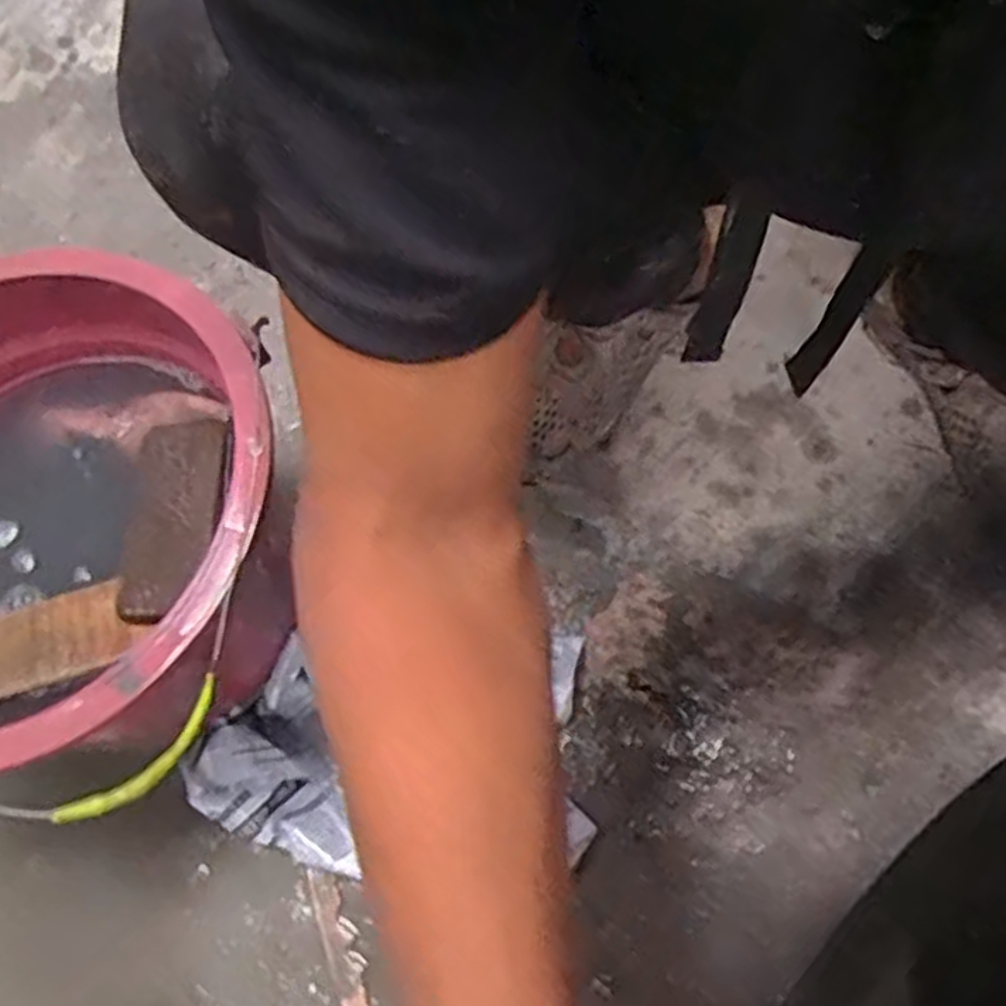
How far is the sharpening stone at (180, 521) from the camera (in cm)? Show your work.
Edge pixels: (189, 421), (158, 622)
True size: about 11.3 cm
Size in the image = sqrt((189 - 158)^2 + (622 - 421)^2) = 203 px
Focal length: about 890 px
Depth = focal length * true size / size in the image = 890 * 11.3 / 203 = 49.5 cm
